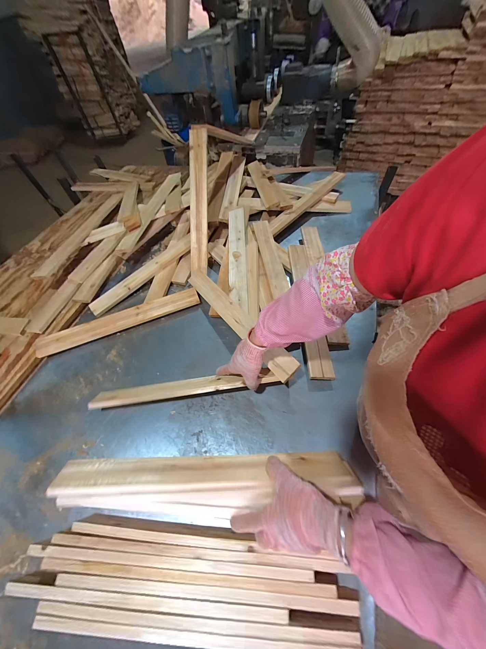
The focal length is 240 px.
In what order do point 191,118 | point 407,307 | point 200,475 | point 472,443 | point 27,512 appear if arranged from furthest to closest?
point 191,118 → point 27,512 → point 200,475 → point 407,307 → point 472,443

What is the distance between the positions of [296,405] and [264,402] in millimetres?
81

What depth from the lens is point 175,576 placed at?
0.388m

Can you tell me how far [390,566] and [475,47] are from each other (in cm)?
192.8

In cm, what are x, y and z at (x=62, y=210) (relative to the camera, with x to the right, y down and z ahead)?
(-127.0, -80.3, 166.0)

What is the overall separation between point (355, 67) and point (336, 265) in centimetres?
150.7

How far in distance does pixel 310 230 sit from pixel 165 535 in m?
0.904

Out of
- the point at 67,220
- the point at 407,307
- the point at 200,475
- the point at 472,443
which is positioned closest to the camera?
the point at 472,443

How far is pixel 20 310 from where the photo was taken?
78.8 centimetres

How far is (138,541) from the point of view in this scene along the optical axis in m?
0.414

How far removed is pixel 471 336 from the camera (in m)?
0.172

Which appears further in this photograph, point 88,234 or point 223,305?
point 88,234

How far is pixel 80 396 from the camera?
0.618 m

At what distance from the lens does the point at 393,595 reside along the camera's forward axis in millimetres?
267

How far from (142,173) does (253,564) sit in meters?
1.659

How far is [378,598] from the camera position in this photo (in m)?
0.281

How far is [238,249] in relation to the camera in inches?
31.17

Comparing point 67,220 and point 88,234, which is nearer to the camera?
point 88,234

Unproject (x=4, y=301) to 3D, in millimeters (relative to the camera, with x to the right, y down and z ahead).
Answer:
(-823, -81, 815)

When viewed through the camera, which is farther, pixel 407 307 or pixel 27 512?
pixel 27 512

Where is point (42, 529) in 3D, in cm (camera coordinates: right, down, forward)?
(-40.0, 40.8, 47.1)

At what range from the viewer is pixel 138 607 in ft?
1.214

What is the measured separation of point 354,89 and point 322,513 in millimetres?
1915
